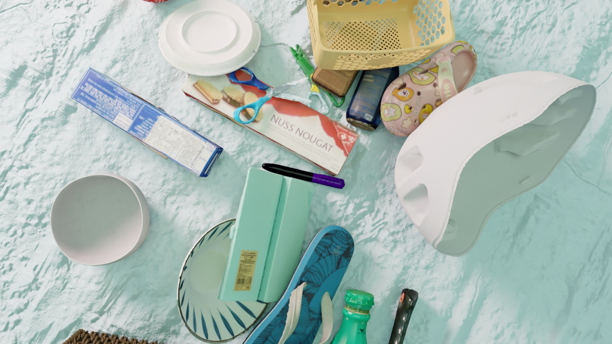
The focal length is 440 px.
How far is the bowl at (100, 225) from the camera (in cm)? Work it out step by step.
Opposite edges: (50, 219), (149, 219)
Real span across the view ~ 14.6 cm
Span in pixels = 149 - 50 = 99 px
Depth = focal length * real span / span in pixels = 440 * 14.6 / 99 = 64.9 cm
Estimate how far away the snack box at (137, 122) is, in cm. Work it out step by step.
Opposite edges: (79, 81), (212, 165)
Real span across the view ~ 23.8 cm
Span in pixels = sqrt((212 - 79)**2 + (165 - 81)**2) = 157 px
Depth = focal length * real span / span in pixels = 440 * 23.8 / 157 = 66.7 cm
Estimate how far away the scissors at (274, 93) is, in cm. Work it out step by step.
Opposite edges: (229, 79), (306, 79)
Real span across the view ~ 11.5 cm
Span in pixels = 306 - 229 = 77 px
Depth = focal length * real span / span in pixels = 440 * 11.5 / 77 = 65.7 cm
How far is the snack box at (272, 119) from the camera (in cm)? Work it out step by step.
Opposite edges: (189, 74), (346, 158)
Real span across the view ~ 27.6 cm
Span in pixels = sqrt((346 - 189)**2 + (158 - 74)**2) = 178 px
Depth = focal length * real span / span in pixels = 440 * 27.6 / 178 = 68.2 cm
